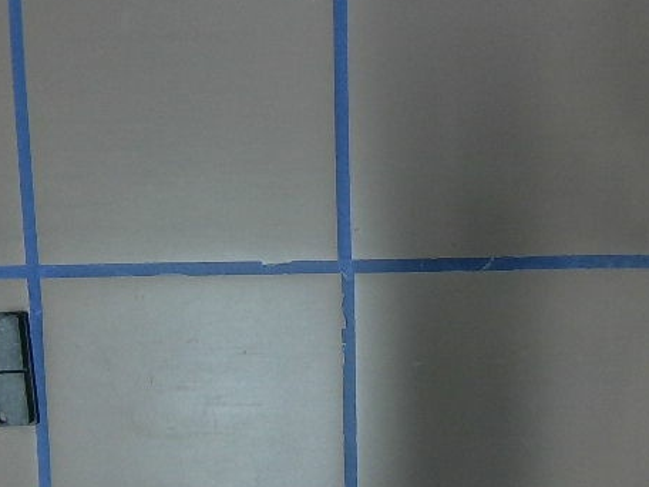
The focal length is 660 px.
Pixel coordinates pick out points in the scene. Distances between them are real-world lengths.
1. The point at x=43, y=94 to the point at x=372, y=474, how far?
Approx. 37.7 cm
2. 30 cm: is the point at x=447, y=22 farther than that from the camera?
Yes
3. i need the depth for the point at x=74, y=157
Approx. 50.0 cm
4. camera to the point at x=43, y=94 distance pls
Approx. 49.9 cm
